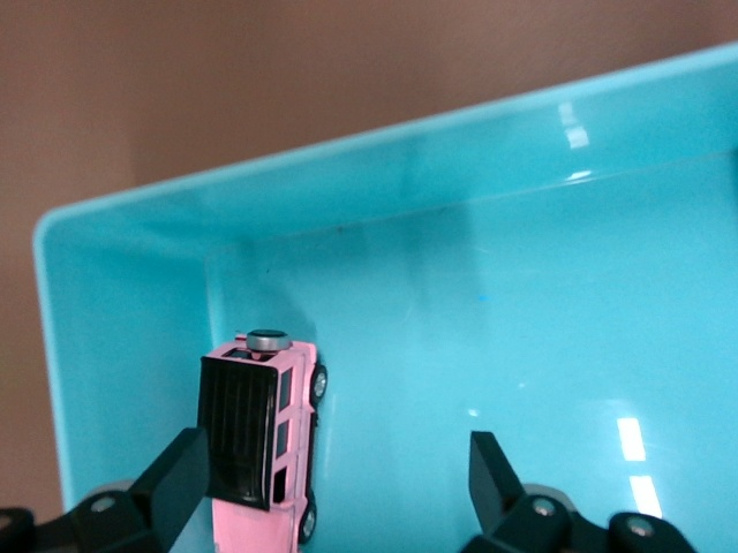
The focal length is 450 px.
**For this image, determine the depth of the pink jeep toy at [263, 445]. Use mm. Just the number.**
199

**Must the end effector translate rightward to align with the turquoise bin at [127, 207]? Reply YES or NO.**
NO

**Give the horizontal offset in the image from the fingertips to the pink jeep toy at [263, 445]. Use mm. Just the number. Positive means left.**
37

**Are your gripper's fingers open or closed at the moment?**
The gripper's fingers are open, with a wide gap between them.

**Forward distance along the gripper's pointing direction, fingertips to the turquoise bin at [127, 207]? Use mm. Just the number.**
37

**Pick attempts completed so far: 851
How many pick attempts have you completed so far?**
851 pick attempts

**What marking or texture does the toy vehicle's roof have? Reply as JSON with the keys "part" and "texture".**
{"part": "roof", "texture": "parallel ridges"}

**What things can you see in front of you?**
I can see a toy car, a plastic bin, a brown surface and the two dark fingers of my gripper.

